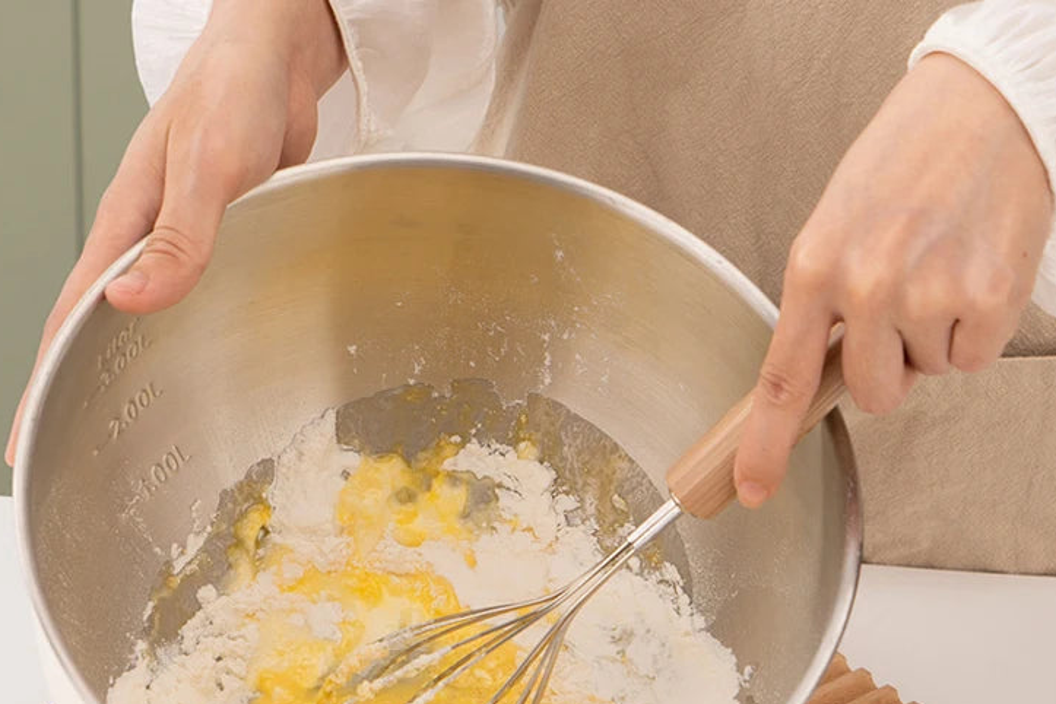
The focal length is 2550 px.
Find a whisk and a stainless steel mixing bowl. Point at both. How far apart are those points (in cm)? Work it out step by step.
Whisk: pixel (498, 628), depth: about 72.3 cm
Stainless steel mixing bowl: pixel (360, 336), depth: about 75.5 cm
Offset in the image plane: about 9.6 cm
Depth offset = 75.5 - 72.3 = 3.2 cm
Distance = sqrt(offset in the image plane^2 + depth offset^2) = sqrt(9.6^2 + 3.2^2) = 10.1 cm
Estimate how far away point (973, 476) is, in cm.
89.9
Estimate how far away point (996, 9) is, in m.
0.660
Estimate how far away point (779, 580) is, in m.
0.714
